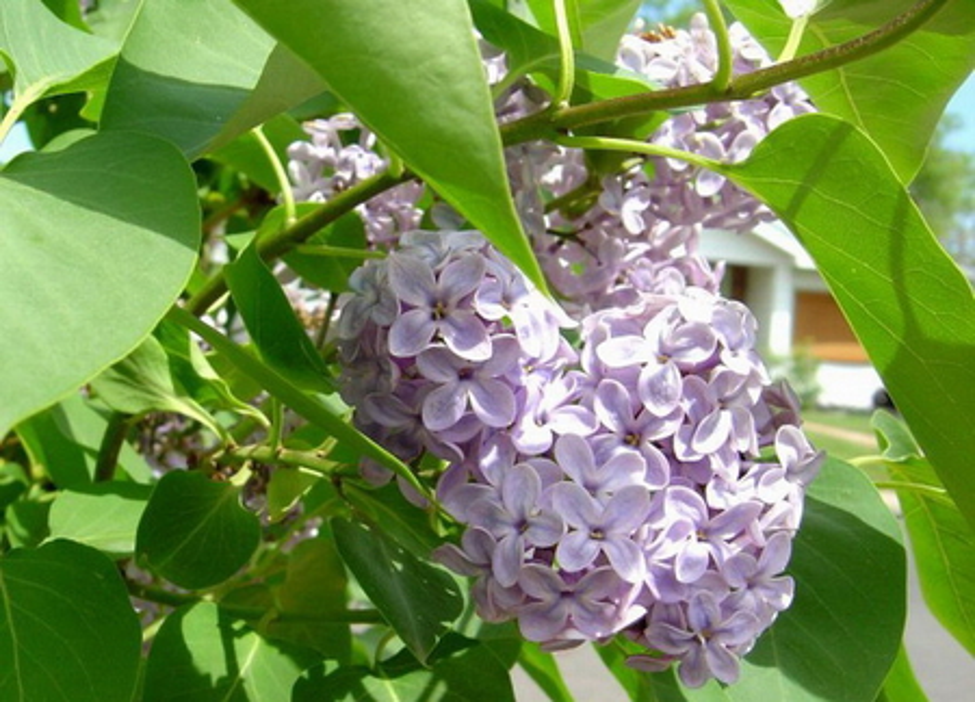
longest extent of the dense flower panicle seen at (605, 412): 12 centimetres
width across the dense flower panicle seen at (605, 412): 7 centimetres
the pale lavender petal seen at (625, 352) length: 1 centimetre
straight-line distance the sunlit leaf seen at (274, 323) to the dense flower panicle seen at (605, 412): 6 centimetres
